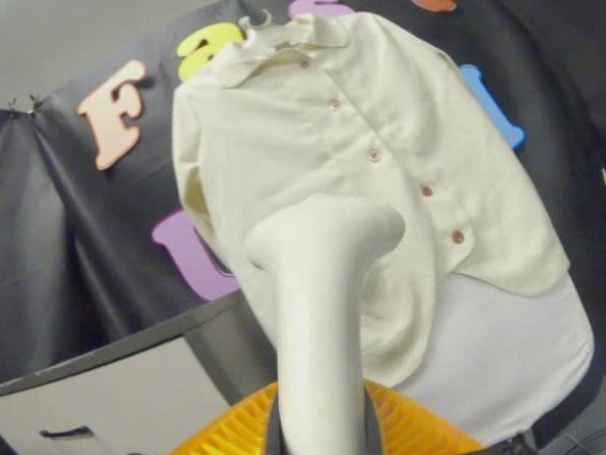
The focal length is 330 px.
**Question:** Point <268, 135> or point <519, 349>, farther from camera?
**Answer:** point <268, 135>

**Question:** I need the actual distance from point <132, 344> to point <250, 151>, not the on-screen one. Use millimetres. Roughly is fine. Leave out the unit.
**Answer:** 299

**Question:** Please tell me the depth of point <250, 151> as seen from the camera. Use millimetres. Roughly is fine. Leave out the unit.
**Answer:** 426

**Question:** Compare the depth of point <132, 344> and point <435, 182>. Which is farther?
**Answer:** point <435, 182>

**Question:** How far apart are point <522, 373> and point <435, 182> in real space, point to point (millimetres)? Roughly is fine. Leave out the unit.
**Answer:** 303

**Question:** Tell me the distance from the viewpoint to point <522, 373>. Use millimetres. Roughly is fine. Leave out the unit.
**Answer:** 313

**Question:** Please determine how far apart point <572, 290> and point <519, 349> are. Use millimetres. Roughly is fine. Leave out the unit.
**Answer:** 116

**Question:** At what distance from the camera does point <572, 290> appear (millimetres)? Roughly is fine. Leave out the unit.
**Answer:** 325

